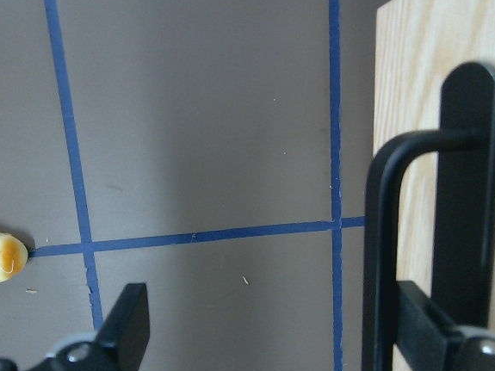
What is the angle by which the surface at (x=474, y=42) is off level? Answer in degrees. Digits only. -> 83
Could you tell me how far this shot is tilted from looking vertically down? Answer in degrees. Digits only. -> 12
